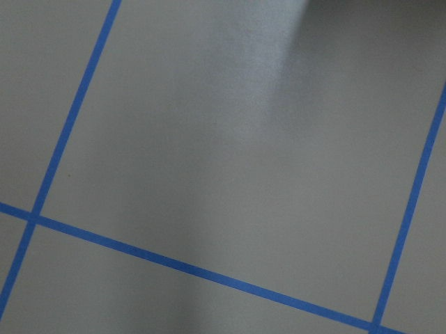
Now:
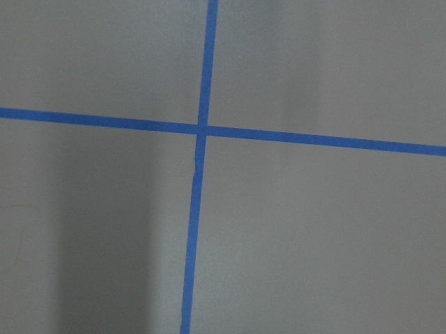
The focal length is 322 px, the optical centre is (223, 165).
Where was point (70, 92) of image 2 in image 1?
[270, 271]
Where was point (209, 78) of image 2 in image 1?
[390, 285]
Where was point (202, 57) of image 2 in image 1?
[388, 265]
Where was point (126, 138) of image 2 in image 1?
[308, 321]
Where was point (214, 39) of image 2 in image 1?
[402, 251]
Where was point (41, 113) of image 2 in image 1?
[242, 283]
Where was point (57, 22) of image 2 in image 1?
[273, 209]
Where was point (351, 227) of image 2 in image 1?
out of view
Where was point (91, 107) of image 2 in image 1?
[285, 288]
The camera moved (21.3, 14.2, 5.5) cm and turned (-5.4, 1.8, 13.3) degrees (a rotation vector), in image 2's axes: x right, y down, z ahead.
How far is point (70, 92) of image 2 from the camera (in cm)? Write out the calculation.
Same point in image 1: (270, 271)
Lens distortion: small
With the camera's turn undone = (270, 271) rotated by (5.4, -1.8, -13.3) degrees = (278, 226)
Parallax in x = 278 - 70 = 208 px
Pixels from centre = 278 - 223 = 55 px
Depth = (focal length × move right - pixels from centre × move ahead) / parallax = (322 × 21.3 - 55 × 5.5) / 208 = (6858.6 - 302.5) / 208 = 6556.1 / 208 = 31.5 cm
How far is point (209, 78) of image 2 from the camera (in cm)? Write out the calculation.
Same point in image 1: (390, 285)
Lens distortion: small
With the camera's turn undone = (390, 285) rotated by (5.4, -1.8, -13.3) degrees = (392, 212)
Parallax in x = 392 - 209 = 183 px
Pixels from centre = 392 - 223 = 169 px
Depth = (focal length × move right - pixels from centre × move ahead) / parallax = (322 × 21.3 - 169 × 5.5) / 183 = (6858.6 - 929.5) / 183 = 5929.1 / 183 = 32.4 cm
